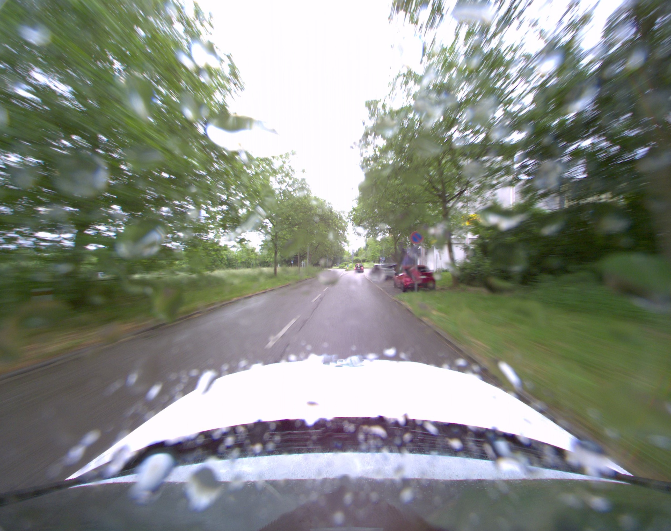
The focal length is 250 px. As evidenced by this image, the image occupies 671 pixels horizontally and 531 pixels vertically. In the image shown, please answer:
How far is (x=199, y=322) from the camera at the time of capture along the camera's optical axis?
7.00 m

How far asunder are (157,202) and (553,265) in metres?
15.7

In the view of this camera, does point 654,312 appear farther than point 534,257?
No

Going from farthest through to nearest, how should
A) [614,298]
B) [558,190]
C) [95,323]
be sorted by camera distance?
[558,190]
[95,323]
[614,298]

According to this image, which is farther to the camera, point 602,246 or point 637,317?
point 602,246

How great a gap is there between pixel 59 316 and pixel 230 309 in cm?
418

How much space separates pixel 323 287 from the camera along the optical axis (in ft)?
57.4

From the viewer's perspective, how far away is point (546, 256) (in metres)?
11.9

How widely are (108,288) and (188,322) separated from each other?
4.32m

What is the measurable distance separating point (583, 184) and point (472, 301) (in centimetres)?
632

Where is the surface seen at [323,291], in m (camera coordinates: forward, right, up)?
(15.44, -1.01, -1.63)

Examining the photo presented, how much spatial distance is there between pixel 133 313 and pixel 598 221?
16963 millimetres

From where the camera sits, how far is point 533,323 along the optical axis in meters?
4.57

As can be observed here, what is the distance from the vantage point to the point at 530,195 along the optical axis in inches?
556

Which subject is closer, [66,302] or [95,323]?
[95,323]

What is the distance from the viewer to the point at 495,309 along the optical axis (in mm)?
6450

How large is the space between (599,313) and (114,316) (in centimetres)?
1189

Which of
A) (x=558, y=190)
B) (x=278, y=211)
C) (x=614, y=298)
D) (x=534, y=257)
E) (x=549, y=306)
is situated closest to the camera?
(x=614, y=298)

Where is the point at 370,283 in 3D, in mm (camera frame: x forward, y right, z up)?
(20394, 2416, -1521)

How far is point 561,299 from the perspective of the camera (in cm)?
727

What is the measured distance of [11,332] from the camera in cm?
514

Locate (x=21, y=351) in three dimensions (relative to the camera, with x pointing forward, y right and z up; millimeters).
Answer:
(4375, -5563, -1511)

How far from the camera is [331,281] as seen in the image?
23557 millimetres
